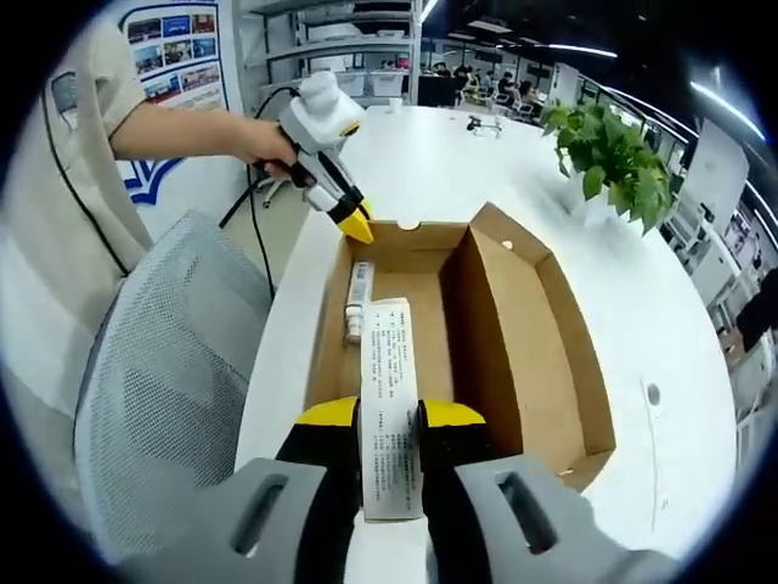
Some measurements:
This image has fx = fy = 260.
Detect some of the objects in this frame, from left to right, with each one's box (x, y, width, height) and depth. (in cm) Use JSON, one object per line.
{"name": "brown cardboard box", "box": [306, 204, 309, 286], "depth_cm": 20.9}
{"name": "white tube", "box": [345, 260, 29, 84], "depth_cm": 32.4}
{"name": "metal shelf", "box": [351, 94, 57, 13], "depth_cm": 178.5}

